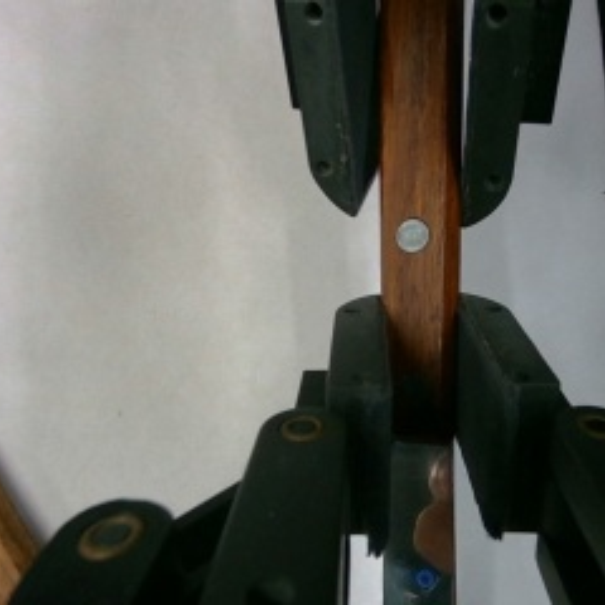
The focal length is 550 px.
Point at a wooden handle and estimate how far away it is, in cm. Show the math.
Position in the image: (419, 152)
Endpoints: (381, 221), (460, 221)
Size in the image = 460 − 381 = 79 px
True size ≈ 1.2 cm
Distance from the camera = focal length × true size ÷ size in the image = 550 × 1.2 ÷ 79 = 8.4 cm
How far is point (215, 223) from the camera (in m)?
0.156
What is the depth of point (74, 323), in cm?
15.8
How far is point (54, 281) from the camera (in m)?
0.159
